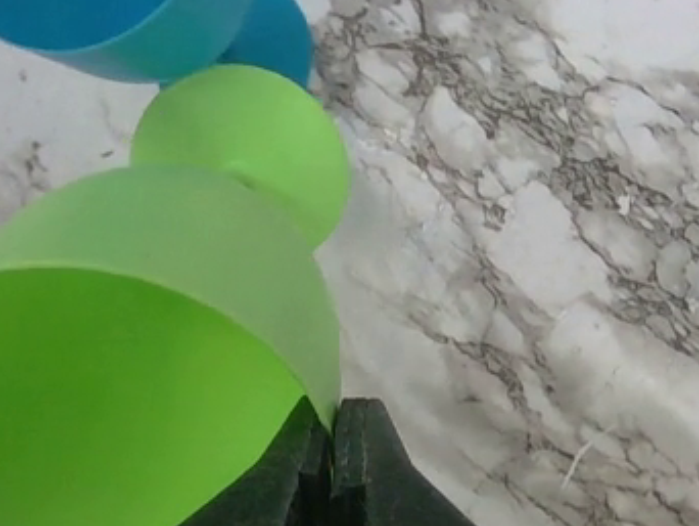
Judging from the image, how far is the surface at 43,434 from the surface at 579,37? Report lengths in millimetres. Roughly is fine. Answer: 291 millimeters
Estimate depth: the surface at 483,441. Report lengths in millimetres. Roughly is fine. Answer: 371 millimeters
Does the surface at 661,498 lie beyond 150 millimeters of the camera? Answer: yep
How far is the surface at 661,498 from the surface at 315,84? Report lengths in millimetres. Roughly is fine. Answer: 249 millimeters
